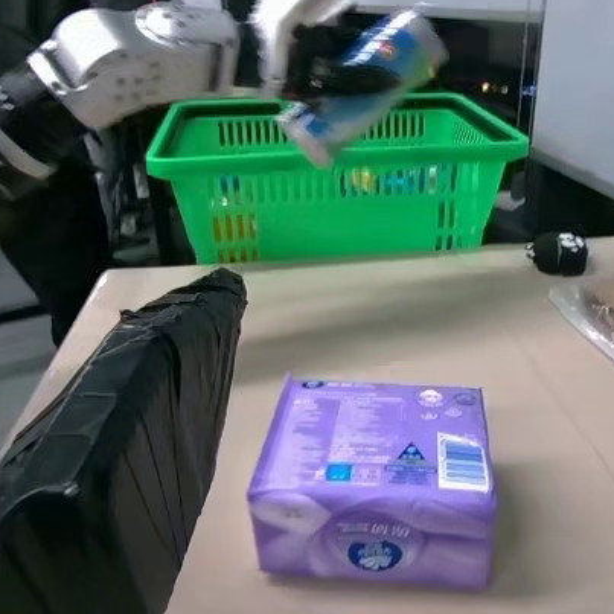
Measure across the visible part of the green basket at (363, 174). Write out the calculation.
True size ≈ 34.3 cm
Endpoints: (172, 184), (502, 168)
Apparent size = √((502 - 172)² + (184 - 168)²) = 330 px
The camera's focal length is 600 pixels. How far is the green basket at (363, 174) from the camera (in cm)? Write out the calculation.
Depth = focal length · true size / apparent size = 600 · 34.3 / 330 = 62.4 cm
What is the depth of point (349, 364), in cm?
46.7
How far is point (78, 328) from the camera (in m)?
0.518
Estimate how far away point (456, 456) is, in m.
0.290
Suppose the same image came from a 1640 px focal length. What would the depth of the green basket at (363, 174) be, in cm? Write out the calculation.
Depth = focal length · true size / apparent size = 1640 · 34.3 / 330 = 170.5 cm
